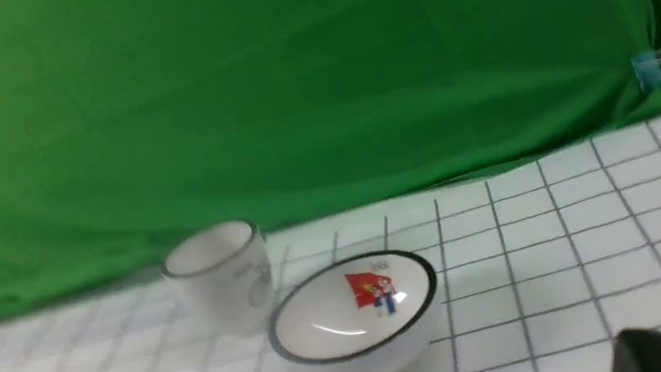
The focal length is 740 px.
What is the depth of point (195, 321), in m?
0.62
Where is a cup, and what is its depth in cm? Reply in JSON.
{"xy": [218, 263], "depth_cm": 53.0}
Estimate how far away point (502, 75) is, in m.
0.66
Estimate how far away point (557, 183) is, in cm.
62.1
